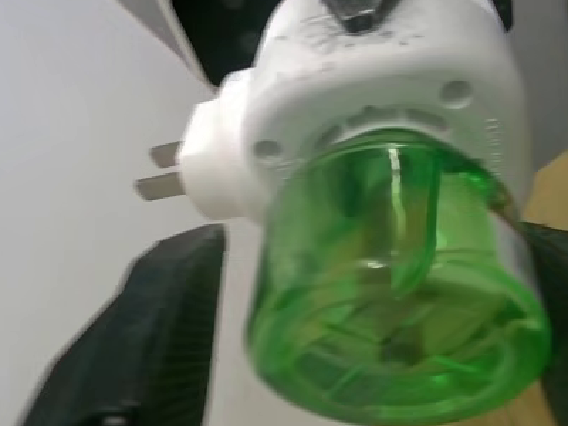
1. Let's figure out how wide the attached green bottle is. Use inches. Just the number.
1.4
